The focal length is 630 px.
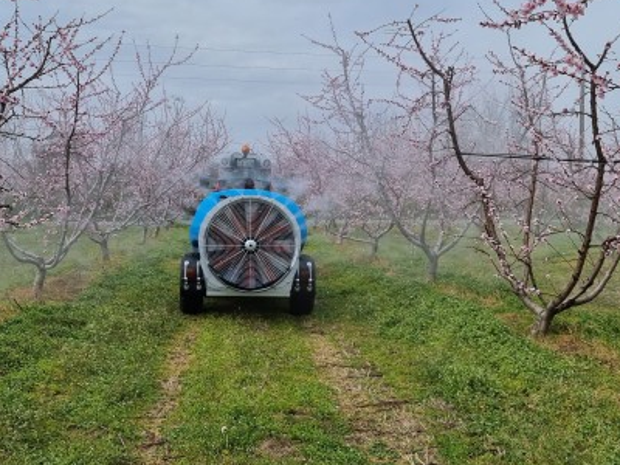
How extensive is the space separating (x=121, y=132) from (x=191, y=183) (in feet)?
37.1

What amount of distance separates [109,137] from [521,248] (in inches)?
443

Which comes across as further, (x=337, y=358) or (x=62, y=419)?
(x=337, y=358)

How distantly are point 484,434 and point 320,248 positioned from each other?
19.4 m

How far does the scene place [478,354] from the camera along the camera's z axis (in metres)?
9.89

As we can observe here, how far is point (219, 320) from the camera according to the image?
12929 mm

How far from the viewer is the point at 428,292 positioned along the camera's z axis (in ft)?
46.8

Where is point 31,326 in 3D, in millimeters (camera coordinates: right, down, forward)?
(-4841, 1622, 10854)

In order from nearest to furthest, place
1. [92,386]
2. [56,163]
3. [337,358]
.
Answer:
[92,386] → [337,358] → [56,163]

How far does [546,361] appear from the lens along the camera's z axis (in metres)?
9.33

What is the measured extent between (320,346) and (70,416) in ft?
15.7

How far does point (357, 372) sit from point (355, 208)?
1594cm

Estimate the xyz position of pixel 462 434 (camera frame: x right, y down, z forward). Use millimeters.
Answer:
(1668, 2218, 7372)

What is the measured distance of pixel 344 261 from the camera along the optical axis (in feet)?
72.7

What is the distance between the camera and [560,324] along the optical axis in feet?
37.8

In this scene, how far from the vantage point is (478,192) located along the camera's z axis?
12.3 meters

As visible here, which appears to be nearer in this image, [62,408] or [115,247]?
[62,408]

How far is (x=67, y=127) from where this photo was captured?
14.9 m

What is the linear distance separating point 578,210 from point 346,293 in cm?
1715

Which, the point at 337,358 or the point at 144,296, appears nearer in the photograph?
the point at 337,358

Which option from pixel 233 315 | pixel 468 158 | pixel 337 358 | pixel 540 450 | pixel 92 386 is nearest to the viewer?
pixel 540 450

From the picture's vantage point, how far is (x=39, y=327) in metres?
10.9

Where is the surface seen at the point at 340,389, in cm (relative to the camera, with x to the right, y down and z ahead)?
(39, 213, 894)
